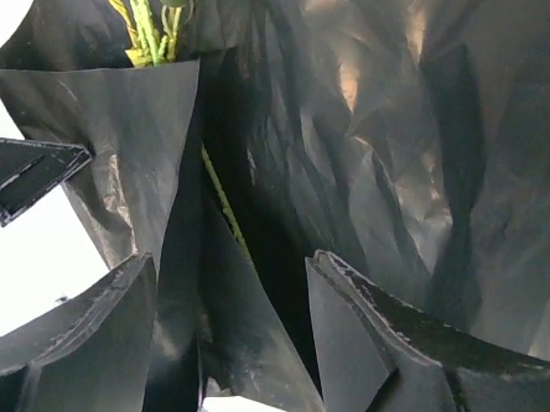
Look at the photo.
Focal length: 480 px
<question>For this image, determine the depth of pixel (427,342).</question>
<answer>8.1 cm</answer>
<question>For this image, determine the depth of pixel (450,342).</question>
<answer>8.1 cm</answer>
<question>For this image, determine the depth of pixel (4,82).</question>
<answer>36.0 cm</answer>
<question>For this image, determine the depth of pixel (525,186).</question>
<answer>18.6 cm</answer>
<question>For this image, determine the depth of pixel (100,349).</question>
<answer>8.6 cm</answer>
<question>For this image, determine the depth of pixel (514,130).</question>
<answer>18.1 cm</answer>
